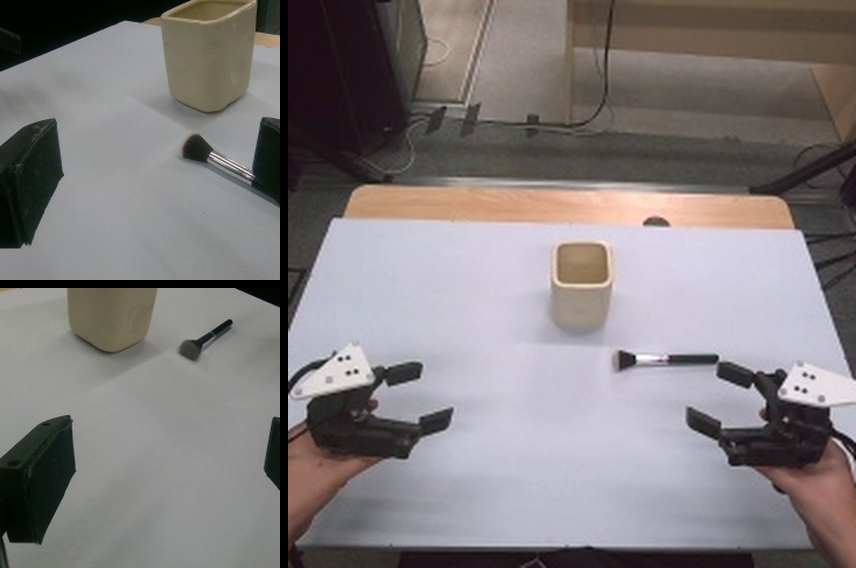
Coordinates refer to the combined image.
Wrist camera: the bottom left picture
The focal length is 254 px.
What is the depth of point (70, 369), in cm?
27.2
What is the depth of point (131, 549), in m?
0.17
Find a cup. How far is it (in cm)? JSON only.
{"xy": [112, 315], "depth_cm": 25.9}
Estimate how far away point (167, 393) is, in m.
0.28
